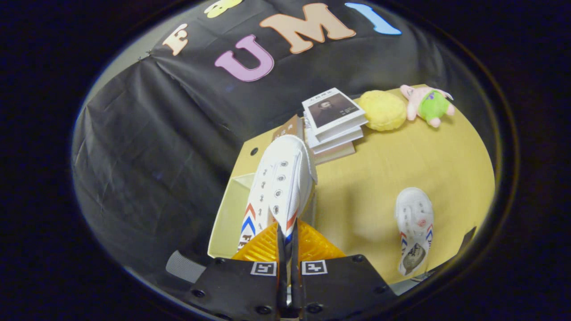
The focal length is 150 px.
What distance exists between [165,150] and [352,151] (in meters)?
0.959

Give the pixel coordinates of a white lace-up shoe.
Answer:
(281, 179)

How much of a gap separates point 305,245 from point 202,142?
3.286 ft

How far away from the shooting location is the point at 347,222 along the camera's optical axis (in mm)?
319

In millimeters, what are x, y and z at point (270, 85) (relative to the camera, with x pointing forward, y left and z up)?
(712, 106, 525)

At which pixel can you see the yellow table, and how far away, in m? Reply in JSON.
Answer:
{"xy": [378, 170], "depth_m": 0.347}

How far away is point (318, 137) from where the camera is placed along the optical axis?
0.408 meters

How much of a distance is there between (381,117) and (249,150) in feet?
2.225

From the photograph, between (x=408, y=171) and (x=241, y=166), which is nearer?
(x=408, y=171)

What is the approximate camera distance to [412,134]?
1.057 feet

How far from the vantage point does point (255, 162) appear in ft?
2.297

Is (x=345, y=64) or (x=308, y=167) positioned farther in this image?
(x=345, y=64)

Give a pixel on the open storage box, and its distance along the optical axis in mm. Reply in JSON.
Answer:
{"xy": [227, 209], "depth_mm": 355}

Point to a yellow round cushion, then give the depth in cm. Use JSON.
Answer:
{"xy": [383, 110], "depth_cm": 33.2}

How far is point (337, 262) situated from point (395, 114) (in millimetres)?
446

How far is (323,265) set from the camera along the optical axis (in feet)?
0.204

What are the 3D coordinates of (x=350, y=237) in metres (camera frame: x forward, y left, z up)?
(0.290, -0.148, -0.196)

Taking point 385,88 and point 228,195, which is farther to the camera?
point 385,88

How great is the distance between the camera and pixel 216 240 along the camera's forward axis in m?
0.288

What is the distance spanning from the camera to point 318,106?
491 mm

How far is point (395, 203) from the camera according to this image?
0.272 metres
